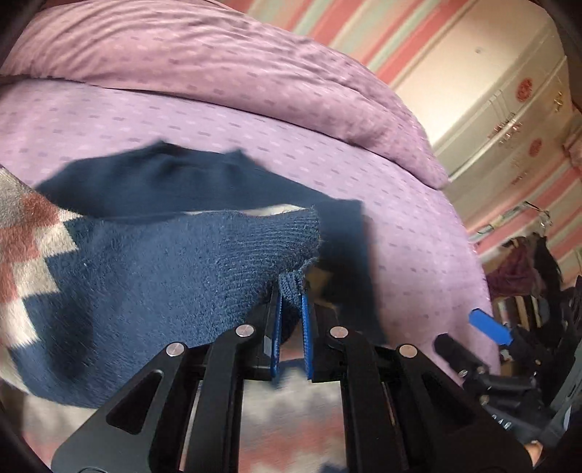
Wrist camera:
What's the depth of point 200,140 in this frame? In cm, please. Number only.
31
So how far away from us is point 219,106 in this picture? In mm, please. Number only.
379
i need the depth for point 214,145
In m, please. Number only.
0.31
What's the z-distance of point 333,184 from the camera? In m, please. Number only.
0.41
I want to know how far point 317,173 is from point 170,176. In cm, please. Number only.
26
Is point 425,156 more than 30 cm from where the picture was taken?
yes
